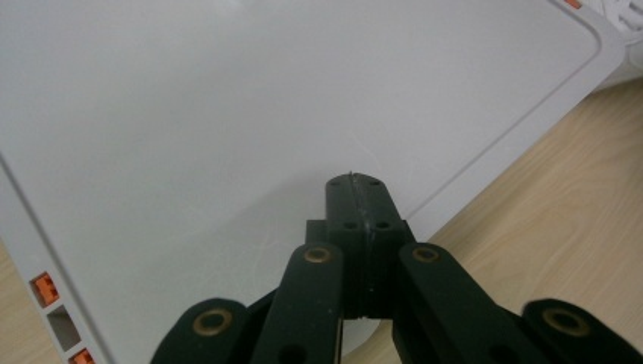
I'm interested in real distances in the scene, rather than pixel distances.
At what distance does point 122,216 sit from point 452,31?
0.526ft

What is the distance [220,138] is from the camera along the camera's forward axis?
13.1 centimetres

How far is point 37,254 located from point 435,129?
150mm

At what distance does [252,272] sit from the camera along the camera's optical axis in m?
0.113

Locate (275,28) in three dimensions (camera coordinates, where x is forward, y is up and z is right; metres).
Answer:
(0.153, 0.072, -0.022)

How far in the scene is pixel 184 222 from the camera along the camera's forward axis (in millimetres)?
118

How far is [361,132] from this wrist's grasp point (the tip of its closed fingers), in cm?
3.5

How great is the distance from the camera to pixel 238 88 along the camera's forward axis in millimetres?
140

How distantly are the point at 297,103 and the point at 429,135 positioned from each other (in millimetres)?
56

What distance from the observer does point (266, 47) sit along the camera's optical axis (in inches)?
5.85

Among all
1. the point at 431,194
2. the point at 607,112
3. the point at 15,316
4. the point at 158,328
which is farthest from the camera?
the point at 607,112

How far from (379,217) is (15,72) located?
16.2 centimetres

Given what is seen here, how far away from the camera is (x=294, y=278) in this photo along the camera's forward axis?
0.063 m

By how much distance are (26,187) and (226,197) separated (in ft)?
0.234

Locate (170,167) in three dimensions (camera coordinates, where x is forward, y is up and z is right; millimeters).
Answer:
(125, 6, -58)

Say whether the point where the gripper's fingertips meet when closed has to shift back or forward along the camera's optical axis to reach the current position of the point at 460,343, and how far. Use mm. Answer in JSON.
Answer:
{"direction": "back", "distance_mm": 65}

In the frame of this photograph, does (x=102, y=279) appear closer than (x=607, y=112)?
Yes

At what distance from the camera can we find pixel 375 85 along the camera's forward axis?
14.2cm

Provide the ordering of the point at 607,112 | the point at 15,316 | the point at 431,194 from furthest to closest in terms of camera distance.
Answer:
the point at 607,112
the point at 15,316
the point at 431,194

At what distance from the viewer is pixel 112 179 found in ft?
0.398

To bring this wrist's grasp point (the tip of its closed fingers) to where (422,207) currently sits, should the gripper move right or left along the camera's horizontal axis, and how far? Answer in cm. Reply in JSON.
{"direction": "right", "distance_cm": 2.8}

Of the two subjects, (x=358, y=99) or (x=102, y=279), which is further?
(x=358, y=99)

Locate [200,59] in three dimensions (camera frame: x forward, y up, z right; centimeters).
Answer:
(14.5, 5.4, -5.3)

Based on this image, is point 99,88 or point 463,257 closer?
point 99,88

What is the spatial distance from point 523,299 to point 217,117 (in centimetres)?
27.8

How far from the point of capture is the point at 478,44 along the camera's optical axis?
5.91 inches

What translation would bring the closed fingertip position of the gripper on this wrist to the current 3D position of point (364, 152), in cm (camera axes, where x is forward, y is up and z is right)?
(1.8, 1.9, 0.8)
